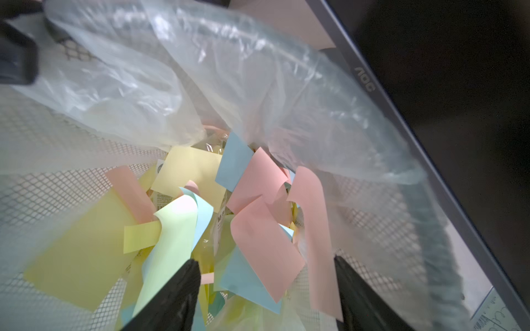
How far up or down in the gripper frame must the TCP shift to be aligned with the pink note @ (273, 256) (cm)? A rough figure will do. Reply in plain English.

You'd move 6 cm down.

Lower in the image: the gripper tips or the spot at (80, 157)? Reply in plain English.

In the image, the gripper tips appear lower than the spot at (80, 157).

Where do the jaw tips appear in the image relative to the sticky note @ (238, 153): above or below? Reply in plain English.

In the image, the jaw tips are below the sticky note @ (238, 153).

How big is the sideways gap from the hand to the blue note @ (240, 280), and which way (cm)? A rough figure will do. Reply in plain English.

Maybe 2 cm to the left.

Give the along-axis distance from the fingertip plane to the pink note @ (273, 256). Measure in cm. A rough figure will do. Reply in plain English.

About 5 cm.

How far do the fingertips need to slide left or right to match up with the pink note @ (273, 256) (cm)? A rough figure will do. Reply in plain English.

1 cm to the right, approximately.

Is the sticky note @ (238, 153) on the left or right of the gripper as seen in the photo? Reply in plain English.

Left for the sticky note @ (238, 153).

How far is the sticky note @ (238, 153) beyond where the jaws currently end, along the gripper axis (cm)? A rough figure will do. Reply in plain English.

11 cm or so.

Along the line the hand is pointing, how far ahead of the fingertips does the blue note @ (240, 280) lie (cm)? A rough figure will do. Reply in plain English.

I'd say 3 cm.

